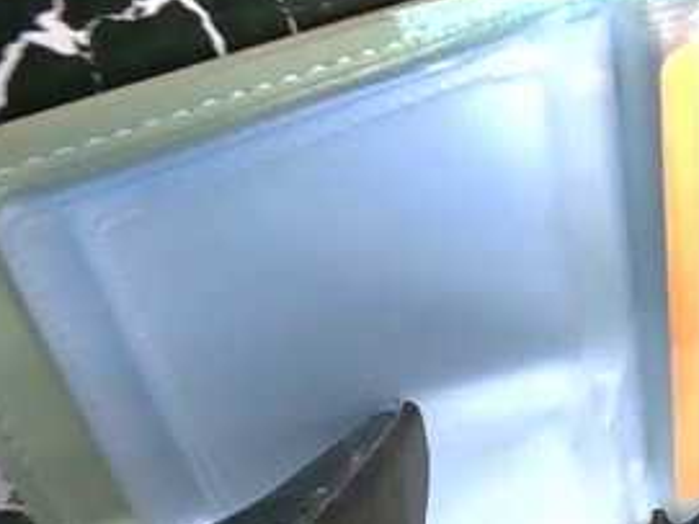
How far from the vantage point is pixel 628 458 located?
0.17 metres

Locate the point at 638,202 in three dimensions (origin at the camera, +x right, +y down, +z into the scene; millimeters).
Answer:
(39, -8, 147)

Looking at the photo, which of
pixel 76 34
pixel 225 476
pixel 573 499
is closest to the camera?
pixel 76 34

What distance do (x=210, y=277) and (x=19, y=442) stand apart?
31 mm

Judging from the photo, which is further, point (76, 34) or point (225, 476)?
point (225, 476)

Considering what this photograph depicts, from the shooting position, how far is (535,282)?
0.491 ft

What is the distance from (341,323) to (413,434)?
0.02 metres

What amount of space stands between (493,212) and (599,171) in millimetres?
15

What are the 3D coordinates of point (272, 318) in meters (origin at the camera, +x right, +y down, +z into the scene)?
(-0.009, 0.007, 0.142)

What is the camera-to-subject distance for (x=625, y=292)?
15.5 cm

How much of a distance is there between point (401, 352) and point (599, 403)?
0.04 meters

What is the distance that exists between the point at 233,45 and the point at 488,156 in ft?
0.11

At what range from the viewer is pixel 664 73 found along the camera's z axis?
13.5cm

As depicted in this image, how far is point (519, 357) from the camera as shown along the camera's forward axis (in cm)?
15.6

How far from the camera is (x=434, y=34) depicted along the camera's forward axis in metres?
0.13

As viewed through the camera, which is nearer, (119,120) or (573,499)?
(119,120)

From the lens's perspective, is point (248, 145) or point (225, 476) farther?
point (225, 476)

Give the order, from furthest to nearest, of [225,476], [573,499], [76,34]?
1. [573,499]
2. [225,476]
3. [76,34]

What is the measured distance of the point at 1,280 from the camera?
132 mm

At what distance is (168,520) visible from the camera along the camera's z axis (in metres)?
0.16

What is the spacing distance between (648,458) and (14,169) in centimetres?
10.4

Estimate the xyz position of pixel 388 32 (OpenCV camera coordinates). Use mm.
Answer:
(5, -26, 129)

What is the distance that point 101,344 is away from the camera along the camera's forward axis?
0.457 feet
